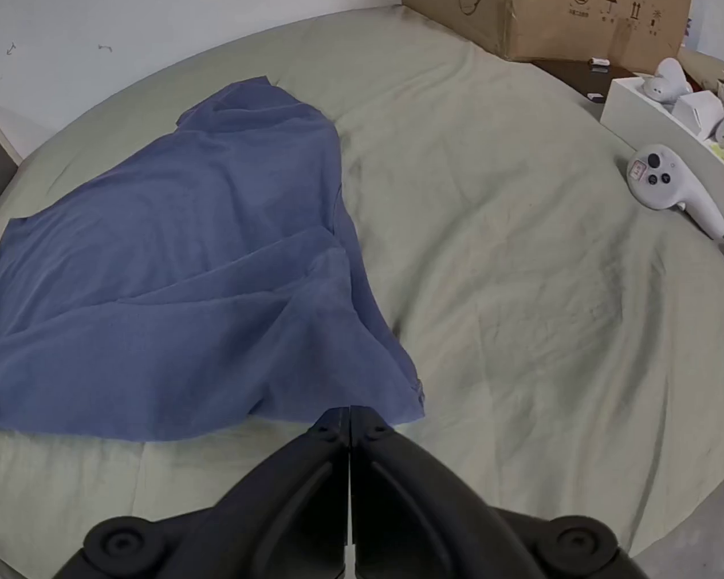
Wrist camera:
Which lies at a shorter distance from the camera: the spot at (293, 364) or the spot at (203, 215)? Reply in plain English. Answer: The spot at (293, 364) is closer to the camera.
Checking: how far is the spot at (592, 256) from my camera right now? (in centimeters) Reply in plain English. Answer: Depth: 21.2 centimeters.
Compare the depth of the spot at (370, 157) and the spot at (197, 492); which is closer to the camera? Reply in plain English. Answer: The nearer one is the spot at (197, 492).
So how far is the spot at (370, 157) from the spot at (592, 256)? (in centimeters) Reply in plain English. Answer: Best guess: 21.6 centimeters.
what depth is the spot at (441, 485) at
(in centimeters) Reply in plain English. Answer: Roughly 6.6 centimeters from the viewpoint.
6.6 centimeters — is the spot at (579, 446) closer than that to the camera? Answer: No.
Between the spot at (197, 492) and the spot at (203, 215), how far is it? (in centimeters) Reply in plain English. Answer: Straight line: 23.7 centimeters.
